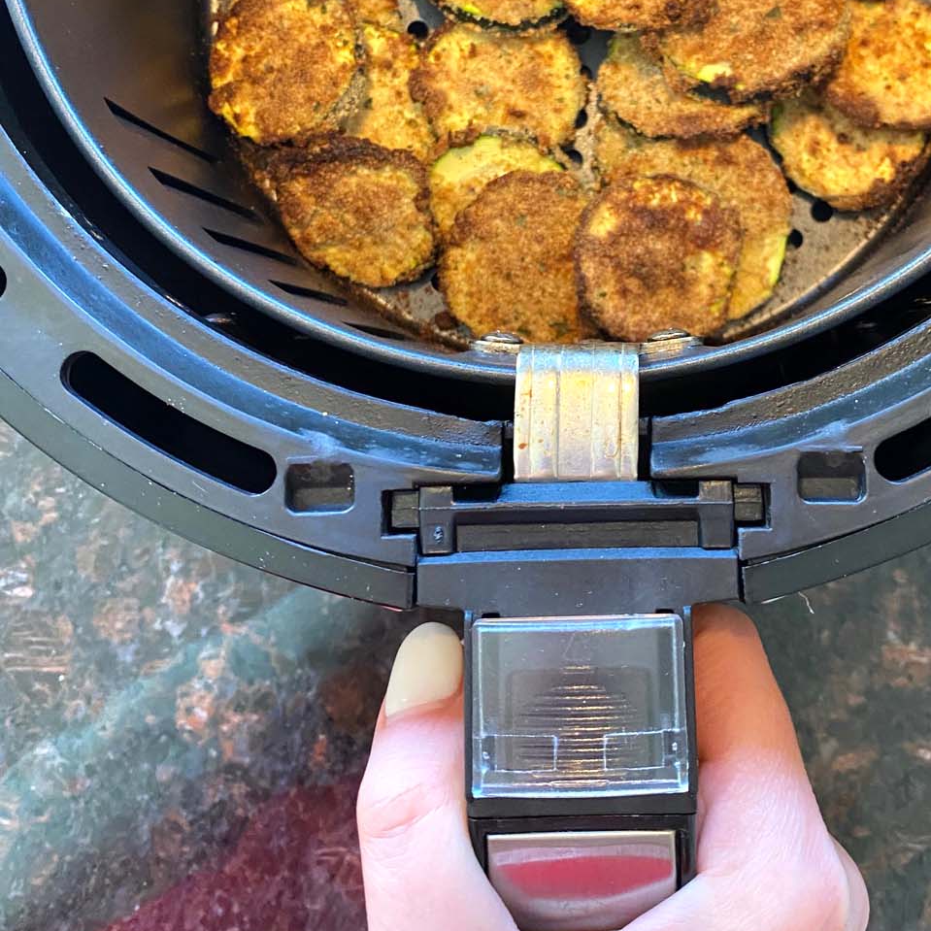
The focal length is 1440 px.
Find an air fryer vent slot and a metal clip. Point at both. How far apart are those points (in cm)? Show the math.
Air fryer vent slot: at (167, 426), depth ≈ 26.4 cm
Metal clip: at (577, 414), depth ≈ 25.0 cm
Offset across the image ≈ 7.6 cm
Depth offset = 26.4 - 25.0 = 1.4 cm
Total distance = √(offset across the image² + depth offset²) = √(7.6² + 1.4²) = 7.7 cm
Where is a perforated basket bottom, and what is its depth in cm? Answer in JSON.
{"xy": [814, 222], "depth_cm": 37.5}
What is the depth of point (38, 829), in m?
0.353
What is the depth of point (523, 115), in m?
0.371
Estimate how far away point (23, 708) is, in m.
0.358
